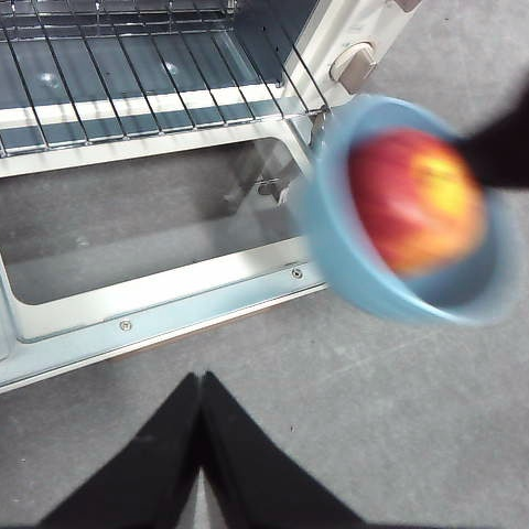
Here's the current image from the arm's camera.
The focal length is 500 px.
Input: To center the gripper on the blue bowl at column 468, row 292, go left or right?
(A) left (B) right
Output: B
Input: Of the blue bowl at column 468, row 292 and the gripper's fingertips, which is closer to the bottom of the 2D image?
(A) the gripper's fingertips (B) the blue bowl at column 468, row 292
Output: A
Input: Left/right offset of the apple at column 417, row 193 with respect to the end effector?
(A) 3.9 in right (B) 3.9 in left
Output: A
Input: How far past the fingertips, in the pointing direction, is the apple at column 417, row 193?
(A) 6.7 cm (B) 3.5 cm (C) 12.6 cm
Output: C
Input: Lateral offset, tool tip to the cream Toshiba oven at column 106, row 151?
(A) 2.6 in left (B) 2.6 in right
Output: A
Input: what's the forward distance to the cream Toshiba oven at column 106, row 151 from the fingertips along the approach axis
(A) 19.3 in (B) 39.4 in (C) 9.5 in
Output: C
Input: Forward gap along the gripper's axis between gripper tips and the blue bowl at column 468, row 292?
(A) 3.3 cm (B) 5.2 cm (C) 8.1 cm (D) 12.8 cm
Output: D
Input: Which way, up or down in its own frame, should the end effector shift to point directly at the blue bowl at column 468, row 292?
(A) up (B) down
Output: B
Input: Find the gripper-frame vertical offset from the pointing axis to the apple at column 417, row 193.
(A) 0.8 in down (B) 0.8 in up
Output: B
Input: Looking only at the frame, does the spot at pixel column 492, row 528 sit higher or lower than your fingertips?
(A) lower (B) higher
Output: A
